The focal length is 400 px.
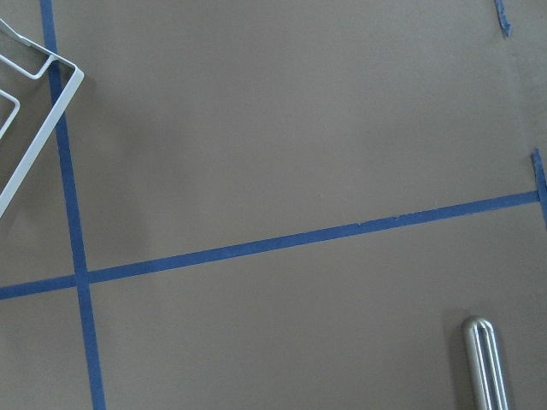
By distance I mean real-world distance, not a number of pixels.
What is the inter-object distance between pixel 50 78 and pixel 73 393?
261 mm

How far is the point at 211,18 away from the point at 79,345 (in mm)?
297

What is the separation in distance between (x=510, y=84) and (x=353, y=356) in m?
0.278

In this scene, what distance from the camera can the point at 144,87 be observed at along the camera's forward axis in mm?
341

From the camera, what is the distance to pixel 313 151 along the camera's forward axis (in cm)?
34.2

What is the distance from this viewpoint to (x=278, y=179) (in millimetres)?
339

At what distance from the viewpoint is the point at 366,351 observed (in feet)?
1.074

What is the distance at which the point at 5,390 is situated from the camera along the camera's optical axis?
31.2cm

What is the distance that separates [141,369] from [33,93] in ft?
0.811

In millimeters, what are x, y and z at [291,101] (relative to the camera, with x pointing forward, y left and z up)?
(346, -16, 92)

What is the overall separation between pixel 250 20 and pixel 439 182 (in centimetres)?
21.8

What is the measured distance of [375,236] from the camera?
33.7 centimetres

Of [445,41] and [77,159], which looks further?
[445,41]

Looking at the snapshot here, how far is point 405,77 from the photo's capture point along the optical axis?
0.352m

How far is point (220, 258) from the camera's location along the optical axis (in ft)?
1.083

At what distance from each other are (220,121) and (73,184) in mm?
133

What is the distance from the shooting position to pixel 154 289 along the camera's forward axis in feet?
1.066

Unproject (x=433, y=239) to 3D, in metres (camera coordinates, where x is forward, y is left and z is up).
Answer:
(0.339, -0.136, -0.028)

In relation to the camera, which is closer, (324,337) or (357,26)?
(324,337)

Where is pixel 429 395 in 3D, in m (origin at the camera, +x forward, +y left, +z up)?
(0.326, -0.128, -0.154)
